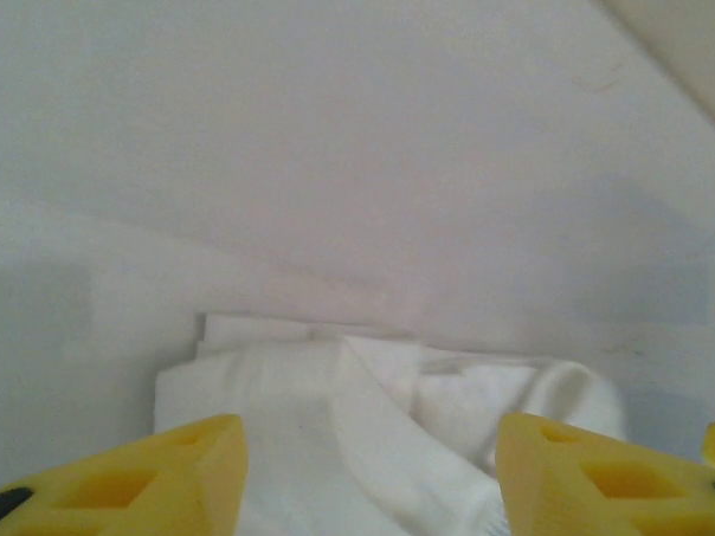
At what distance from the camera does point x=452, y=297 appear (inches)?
8
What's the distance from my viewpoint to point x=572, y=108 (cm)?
28
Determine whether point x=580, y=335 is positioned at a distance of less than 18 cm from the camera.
no
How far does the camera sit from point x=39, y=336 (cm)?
13
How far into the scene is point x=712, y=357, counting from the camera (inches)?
15
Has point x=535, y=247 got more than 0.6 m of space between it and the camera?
no
